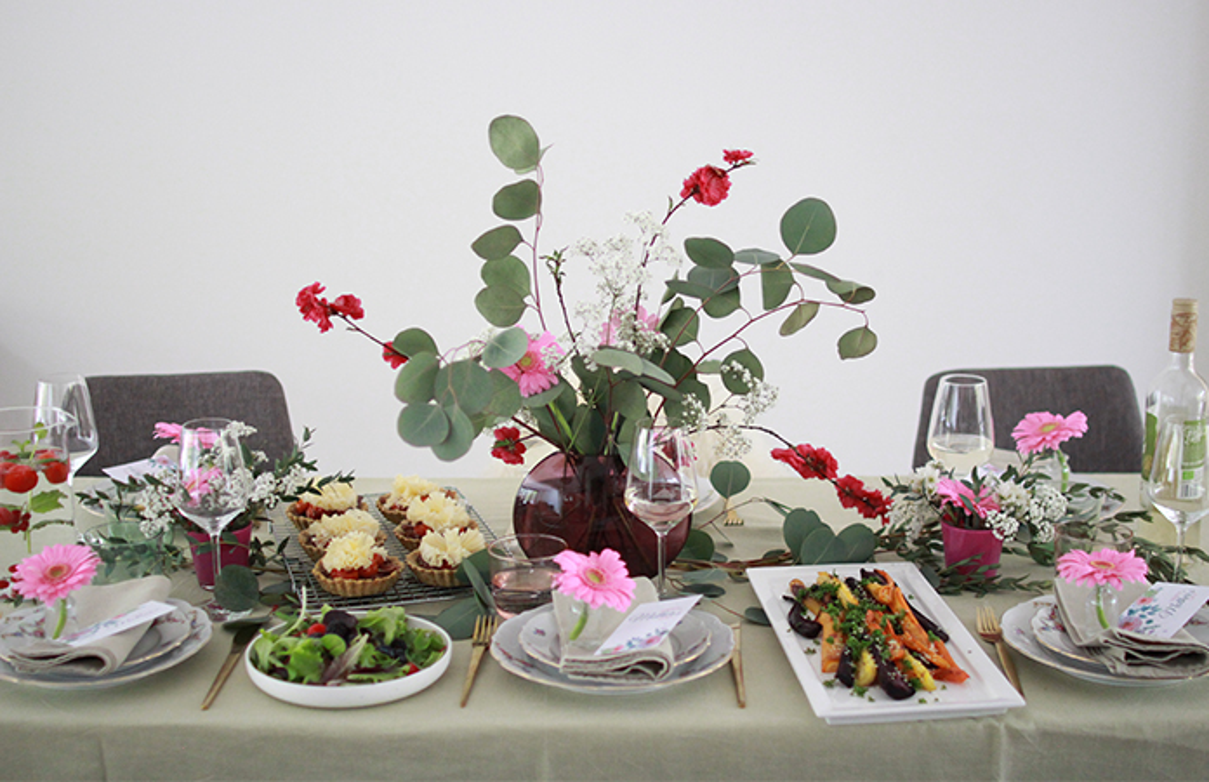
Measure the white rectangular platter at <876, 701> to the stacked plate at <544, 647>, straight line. 0.4 metres.
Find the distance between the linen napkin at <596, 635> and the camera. 1.6 metres.
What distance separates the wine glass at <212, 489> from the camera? 1.7 metres.
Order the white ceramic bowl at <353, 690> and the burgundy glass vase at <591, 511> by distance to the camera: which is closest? The white ceramic bowl.
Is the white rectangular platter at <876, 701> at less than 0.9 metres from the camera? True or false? False.
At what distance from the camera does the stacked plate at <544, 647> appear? 1.6 metres.
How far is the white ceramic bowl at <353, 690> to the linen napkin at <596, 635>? 0.3 metres.
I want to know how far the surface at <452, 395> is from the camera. 1.6 metres.
